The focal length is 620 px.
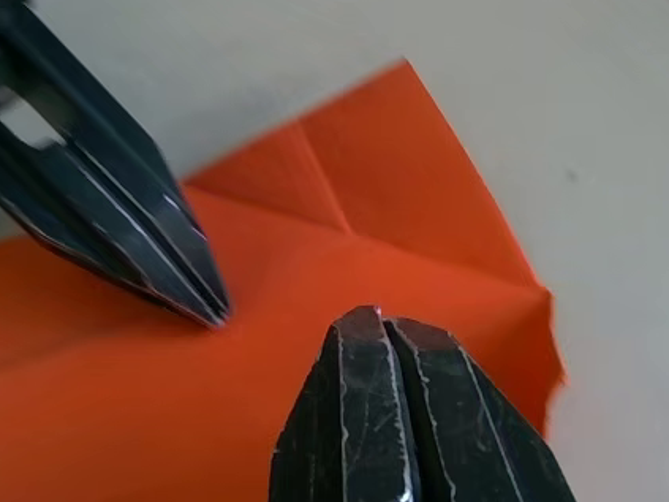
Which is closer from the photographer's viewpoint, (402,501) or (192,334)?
(402,501)

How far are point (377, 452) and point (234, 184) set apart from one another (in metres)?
0.123

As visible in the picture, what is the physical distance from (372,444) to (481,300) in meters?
0.095

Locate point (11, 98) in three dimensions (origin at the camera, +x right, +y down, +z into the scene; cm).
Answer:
(-7.5, -3.5, 14.5)

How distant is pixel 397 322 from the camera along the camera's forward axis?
0.085 metres

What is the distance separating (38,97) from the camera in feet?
0.461

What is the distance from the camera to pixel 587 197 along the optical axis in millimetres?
183

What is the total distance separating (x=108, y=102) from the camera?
5.54 inches

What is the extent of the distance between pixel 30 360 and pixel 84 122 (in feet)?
0.186

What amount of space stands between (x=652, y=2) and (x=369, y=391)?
0.259 metres

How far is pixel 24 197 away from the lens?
0.134 m

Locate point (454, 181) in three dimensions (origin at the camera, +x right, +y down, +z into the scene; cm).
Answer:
(3.4, -2.0, 17.7)

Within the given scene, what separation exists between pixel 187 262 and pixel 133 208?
0.017 m

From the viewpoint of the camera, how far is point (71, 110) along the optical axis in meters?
0.137

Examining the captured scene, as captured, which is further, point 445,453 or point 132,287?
point 132,287

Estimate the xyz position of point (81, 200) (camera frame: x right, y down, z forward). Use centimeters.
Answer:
(-5.4, -1.1, 13.3)

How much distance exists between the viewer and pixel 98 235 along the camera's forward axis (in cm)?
13.4

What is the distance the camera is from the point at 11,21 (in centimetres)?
13.0

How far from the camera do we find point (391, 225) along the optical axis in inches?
6.60

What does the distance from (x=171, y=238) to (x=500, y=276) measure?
0.082m
